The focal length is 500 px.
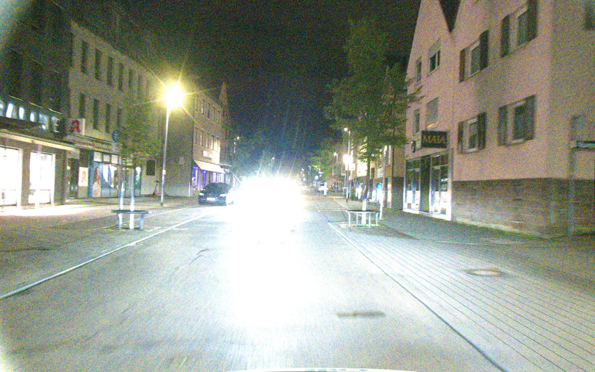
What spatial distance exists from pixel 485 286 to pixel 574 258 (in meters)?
3.79

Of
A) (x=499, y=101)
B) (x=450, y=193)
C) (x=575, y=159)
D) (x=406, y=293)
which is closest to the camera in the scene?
(x=406, y=293)

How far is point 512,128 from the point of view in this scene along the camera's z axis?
54.3 ft

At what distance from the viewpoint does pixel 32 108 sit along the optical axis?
21.9 metres

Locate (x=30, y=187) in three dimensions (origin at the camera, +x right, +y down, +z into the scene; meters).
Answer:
(-11.96, 0.17, 22.01)

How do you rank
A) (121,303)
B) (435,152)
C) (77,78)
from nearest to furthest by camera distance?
1. (121,303)
2. (435,152)
3. (77,78)

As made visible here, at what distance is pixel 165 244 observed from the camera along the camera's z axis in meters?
12.7

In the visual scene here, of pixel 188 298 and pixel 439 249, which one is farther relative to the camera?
pixel 439 249

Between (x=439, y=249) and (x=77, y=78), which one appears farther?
(x=77, y=78)

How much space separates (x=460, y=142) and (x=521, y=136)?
4885mm

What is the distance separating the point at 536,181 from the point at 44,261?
12.8m

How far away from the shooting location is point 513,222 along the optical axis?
15826mm

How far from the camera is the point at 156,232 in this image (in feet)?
50.4

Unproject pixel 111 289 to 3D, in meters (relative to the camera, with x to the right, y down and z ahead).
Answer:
(-2.78, 1.48, 7.30)

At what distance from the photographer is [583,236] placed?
13.7m

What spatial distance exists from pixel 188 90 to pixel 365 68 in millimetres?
28160

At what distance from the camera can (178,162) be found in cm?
4333

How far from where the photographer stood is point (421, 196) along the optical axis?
26999mm

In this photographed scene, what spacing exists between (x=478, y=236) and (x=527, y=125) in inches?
141

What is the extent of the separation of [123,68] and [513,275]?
108 feet

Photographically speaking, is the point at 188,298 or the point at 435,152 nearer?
the point at 188,298

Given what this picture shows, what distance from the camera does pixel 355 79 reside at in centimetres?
1858

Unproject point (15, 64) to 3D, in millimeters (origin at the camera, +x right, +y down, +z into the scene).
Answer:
(-12006, -4731, 20904)
